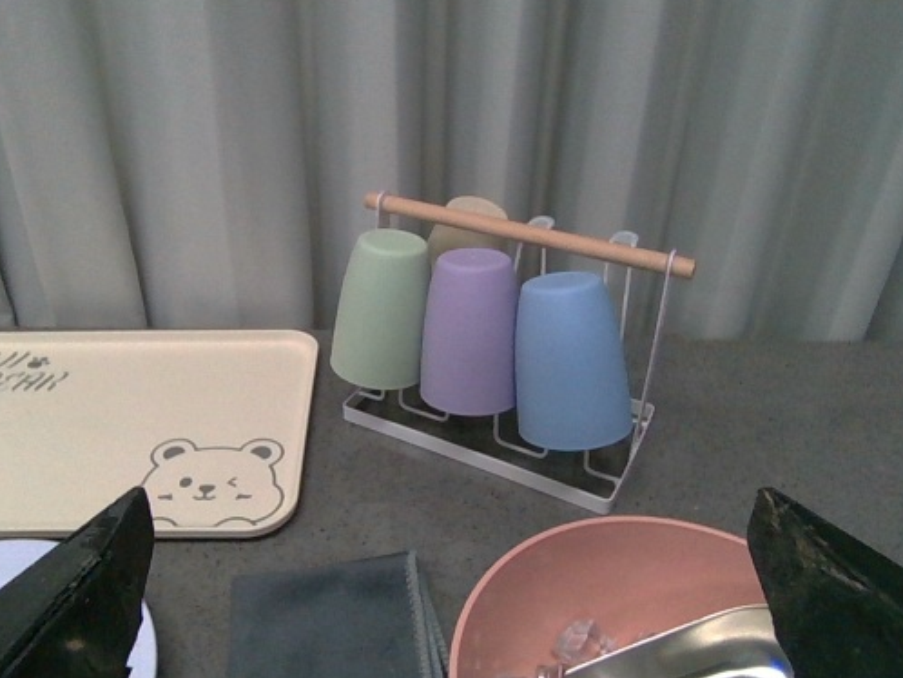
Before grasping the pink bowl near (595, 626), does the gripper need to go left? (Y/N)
N
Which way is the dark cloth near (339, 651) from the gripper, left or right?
Left
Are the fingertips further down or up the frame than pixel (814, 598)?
Up
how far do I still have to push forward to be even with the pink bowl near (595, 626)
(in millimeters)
179 mm
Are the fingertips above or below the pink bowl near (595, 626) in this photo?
Above
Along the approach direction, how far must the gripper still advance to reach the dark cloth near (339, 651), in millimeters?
192 mm
